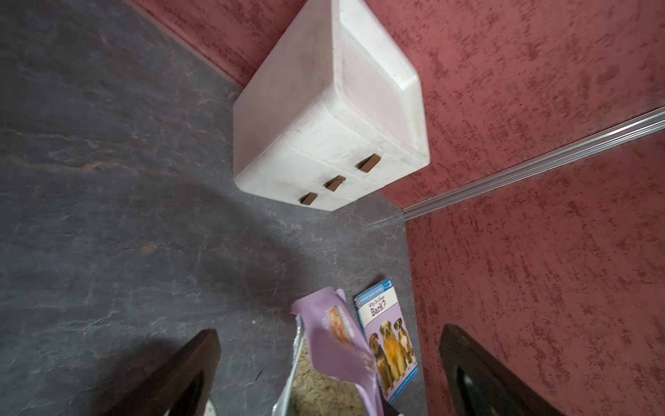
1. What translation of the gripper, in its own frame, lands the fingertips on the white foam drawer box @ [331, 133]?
0.2 cm to the right; 2.9 cm up; 25.2 cm forward
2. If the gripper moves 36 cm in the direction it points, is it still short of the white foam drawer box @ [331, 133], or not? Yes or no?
no
